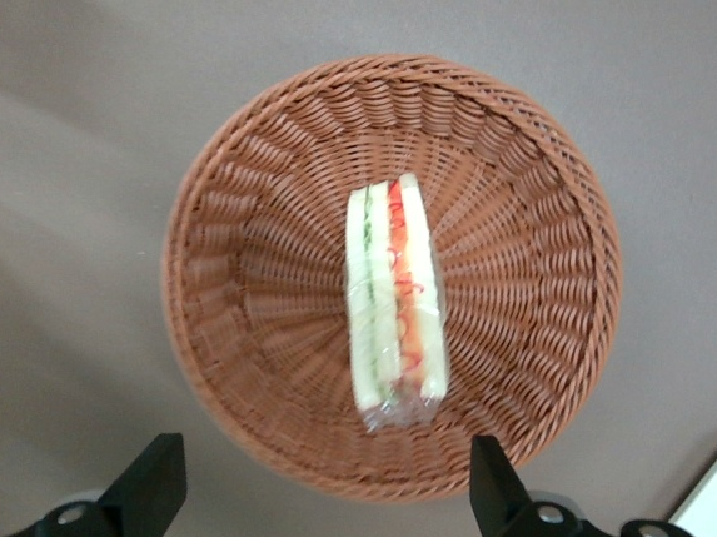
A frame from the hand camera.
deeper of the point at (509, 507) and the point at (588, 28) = the point at (588, 28)
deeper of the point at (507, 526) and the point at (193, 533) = the point at (193, 533)
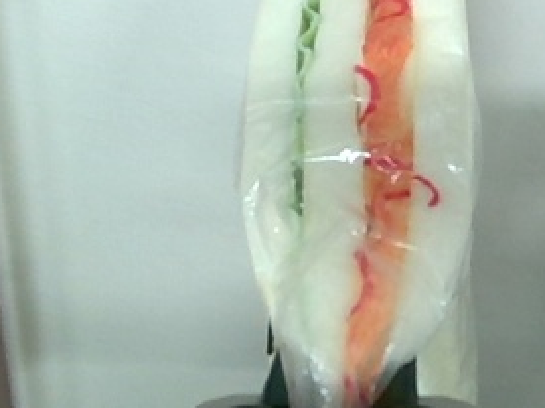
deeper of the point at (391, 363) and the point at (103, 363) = the point at (103, 363)
